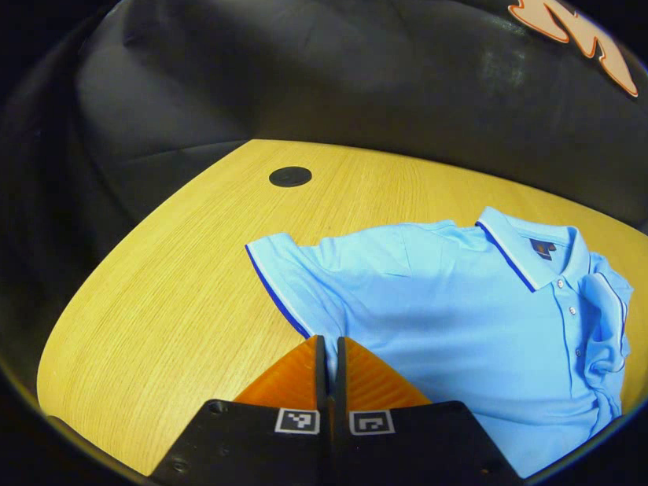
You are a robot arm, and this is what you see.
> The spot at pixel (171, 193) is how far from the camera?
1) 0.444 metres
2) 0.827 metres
1)
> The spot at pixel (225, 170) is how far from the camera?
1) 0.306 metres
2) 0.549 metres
1)
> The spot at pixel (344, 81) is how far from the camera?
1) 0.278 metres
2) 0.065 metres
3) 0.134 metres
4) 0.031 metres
1)
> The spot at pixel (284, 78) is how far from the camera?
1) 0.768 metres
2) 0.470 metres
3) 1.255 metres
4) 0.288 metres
4)
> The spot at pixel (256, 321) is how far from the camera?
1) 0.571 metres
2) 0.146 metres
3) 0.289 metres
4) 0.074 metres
2)
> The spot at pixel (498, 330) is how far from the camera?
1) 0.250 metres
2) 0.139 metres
2)
